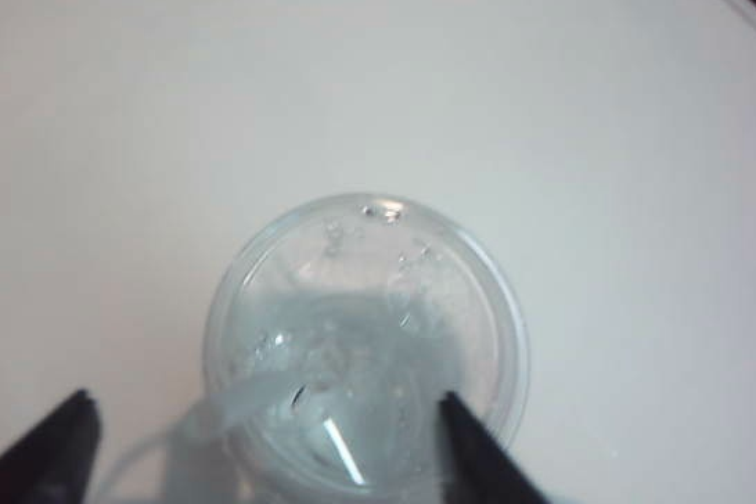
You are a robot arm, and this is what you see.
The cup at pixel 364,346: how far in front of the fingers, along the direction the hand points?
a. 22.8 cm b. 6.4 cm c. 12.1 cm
b
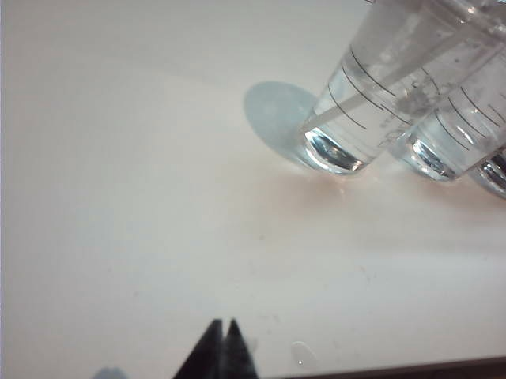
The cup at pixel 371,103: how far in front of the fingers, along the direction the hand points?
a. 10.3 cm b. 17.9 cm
b
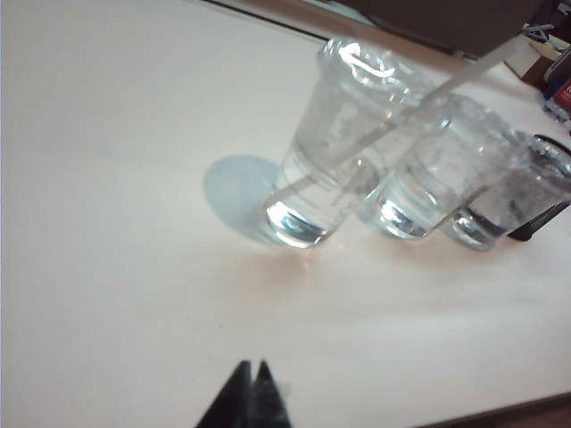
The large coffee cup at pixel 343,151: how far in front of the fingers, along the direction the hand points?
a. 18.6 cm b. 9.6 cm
a
